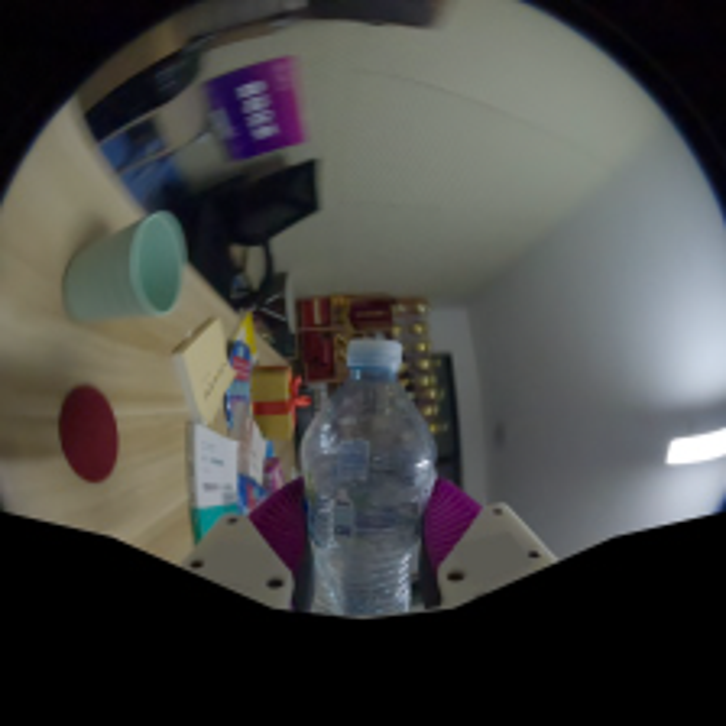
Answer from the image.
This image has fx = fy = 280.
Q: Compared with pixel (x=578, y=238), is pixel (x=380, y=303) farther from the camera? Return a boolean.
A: True
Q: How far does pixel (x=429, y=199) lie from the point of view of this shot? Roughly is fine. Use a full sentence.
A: From the viewpoint of this photo, pixel (x=429, y=199) is 1.8 meters away.
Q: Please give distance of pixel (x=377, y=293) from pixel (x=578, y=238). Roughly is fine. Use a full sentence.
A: The vector from pixel (x=377, y=293) to pixel (x=578, y=238) has a length of 2.4 meters.
